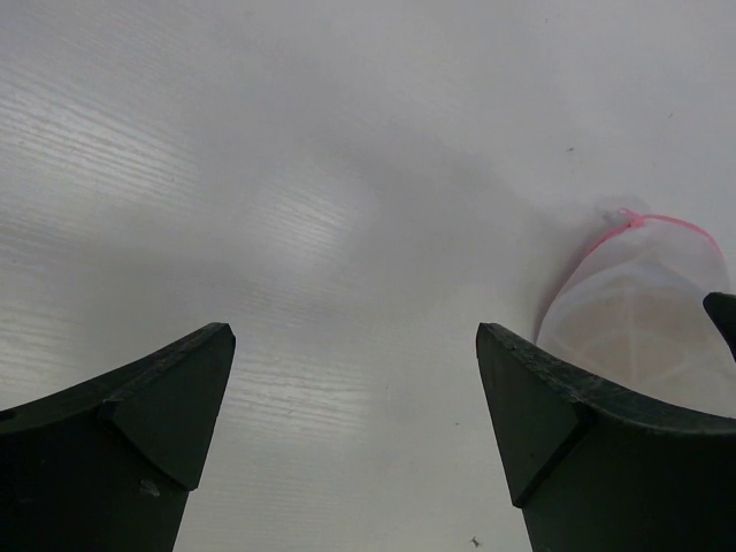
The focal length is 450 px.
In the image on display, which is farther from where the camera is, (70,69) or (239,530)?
(239,530)

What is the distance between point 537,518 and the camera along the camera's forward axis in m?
0.10

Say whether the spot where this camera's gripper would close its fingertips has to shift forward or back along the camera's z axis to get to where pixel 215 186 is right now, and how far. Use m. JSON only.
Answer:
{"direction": "forward", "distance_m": 0.095}

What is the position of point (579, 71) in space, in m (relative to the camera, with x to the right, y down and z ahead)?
(0.167, -0.169, 0.358)

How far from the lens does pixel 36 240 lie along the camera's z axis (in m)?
0.21

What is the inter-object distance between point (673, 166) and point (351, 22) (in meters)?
0.35

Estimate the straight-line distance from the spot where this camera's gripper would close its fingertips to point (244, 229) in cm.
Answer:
13.3

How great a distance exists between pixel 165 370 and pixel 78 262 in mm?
157

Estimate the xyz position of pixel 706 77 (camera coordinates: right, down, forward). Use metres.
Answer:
(0.330, -0.202, 0.439)

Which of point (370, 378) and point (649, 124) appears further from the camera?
point (649, 124)

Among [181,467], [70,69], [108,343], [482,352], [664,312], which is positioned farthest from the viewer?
[664,312]

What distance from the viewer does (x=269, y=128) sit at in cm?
25.3

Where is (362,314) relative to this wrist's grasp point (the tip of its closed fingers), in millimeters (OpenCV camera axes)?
(0, 5, 150)

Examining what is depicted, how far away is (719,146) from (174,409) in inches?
22.61

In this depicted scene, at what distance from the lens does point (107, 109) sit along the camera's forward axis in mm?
216

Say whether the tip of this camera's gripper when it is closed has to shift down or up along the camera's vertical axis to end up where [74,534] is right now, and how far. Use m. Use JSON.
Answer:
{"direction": "down", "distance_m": 0.025}

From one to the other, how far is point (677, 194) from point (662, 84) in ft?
0.36

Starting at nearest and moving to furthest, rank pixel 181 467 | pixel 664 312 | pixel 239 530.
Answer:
pixel 181 467
pixel 239 530
pixel 664 312

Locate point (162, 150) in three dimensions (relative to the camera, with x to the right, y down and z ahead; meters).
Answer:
(-0.107, -0.068, 0.230)

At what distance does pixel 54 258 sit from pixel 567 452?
23.5 cm

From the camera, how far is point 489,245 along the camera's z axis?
1.120ft

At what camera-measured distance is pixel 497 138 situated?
33.0 centimetres

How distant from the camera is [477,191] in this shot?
12.93 inches

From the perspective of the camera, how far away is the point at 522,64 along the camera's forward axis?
1.085 feet

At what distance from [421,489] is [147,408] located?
0.978 ft

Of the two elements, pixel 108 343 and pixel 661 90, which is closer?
pixel 108 343

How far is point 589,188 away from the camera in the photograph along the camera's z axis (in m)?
0.38
